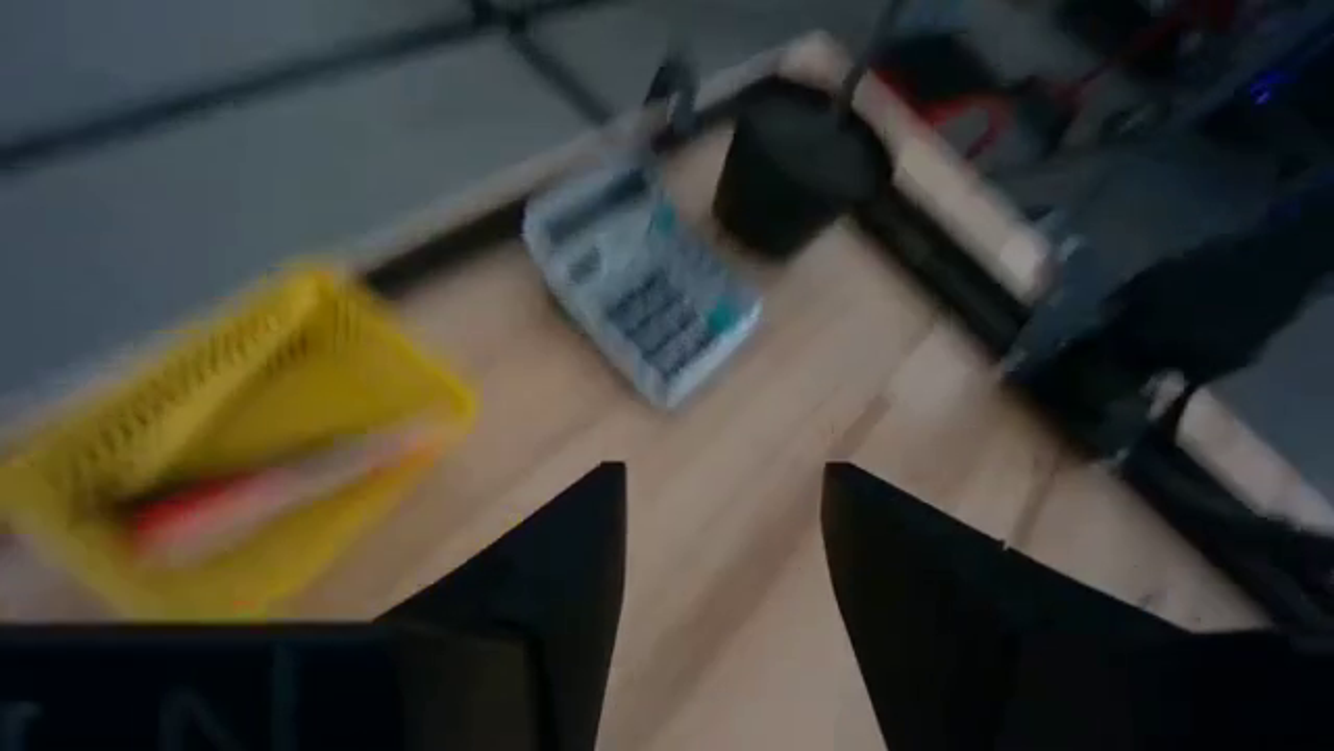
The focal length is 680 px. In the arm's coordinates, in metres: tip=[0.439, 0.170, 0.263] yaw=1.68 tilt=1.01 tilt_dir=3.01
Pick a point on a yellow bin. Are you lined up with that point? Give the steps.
Yellow bin: at (303, 372)
Where the gripper would land if lowered straight down: (493, 731)
Gap right in the image ≈ -0.126 m
Gap up in the image ≈ 0.158 m
Image right, in the arm's axes = (cos(yaw), sin(yaw)) = (cos(1.68), sin(1.68)) = (-0.109, 0.994)
Image up, in the arm's axes = (-sin(yaw), cos(yaw)) = (-0.994, -0.109)
Move = gap right × image right + gap up × image up = -0.126 × (-0.109, 0.994) + 0.158 × (-0.994, -0.109) = (-0.143, -0.142) m
New position = tip + move = (0.439, 0.170) + (-0.143, -0.142) = (0.296, 0.028) m
Length of the move = √((-0.143)² + (-0.142)²) = 0.202 m
Lined up (within 0.02 m)? 0.202 ≥ 0.02, so no
